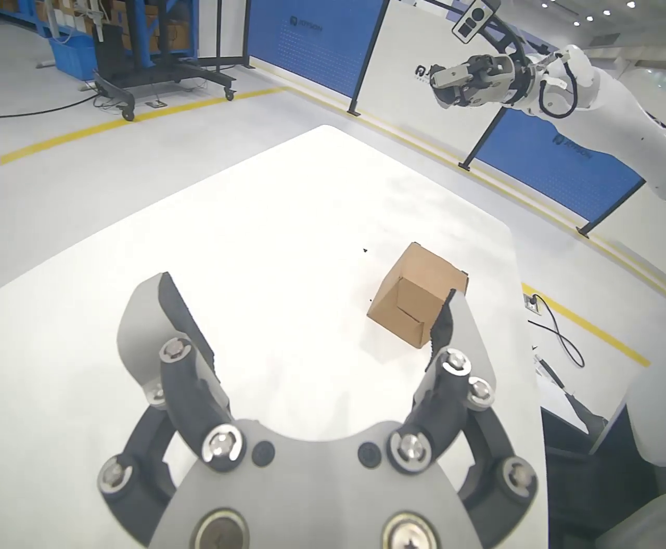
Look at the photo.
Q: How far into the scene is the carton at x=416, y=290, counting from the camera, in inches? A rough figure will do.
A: Approximately 11 inches.
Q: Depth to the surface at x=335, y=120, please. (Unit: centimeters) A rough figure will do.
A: Approximately 252 centimeters.
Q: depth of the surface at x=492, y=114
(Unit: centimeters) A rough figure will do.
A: Approximately 227 centimeters.
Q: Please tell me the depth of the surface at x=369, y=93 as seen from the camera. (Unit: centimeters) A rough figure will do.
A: Approximately 264 centimeters.
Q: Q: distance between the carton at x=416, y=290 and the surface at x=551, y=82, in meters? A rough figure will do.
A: Approximately 0.36 meters.
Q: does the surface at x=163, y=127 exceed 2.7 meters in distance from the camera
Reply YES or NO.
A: NO.
